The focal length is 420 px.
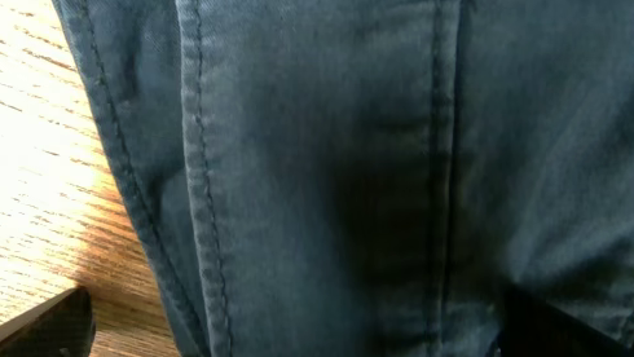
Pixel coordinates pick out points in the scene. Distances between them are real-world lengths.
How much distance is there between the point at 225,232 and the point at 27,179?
4.2cm

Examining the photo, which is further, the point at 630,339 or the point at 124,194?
the point at 630,339

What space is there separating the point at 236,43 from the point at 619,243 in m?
0.10

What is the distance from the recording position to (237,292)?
0.298ft

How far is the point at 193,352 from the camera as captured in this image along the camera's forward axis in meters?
0.10

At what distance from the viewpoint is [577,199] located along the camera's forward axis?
95mm

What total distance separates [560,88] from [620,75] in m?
0.01

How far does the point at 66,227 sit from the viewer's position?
0.09 meters

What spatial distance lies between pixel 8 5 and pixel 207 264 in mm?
61

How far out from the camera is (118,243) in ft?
0.30

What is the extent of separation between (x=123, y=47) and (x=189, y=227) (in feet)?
0.12

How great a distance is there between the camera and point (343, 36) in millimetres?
78

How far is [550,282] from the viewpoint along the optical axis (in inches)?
3.93

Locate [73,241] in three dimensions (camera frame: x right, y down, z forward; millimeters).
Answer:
(-54, 14, 90)

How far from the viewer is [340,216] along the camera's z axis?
3.51 inches

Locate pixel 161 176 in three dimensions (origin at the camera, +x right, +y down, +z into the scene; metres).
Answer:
(-0.032, 0.000, 0.085)

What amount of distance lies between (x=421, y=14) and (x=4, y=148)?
86 millimetres

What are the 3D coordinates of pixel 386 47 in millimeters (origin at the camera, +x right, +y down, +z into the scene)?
(13, -25, 80)

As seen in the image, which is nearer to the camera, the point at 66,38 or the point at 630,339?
the point at 66,38

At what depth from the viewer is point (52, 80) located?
0.08 metres
